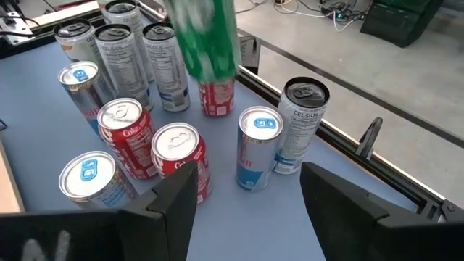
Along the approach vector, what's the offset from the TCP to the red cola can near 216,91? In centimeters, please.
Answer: around 30.5 cm
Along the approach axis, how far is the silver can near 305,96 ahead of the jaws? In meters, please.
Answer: around 0.175 m
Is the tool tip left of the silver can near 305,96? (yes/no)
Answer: yes
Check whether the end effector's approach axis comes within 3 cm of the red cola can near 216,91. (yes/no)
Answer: no
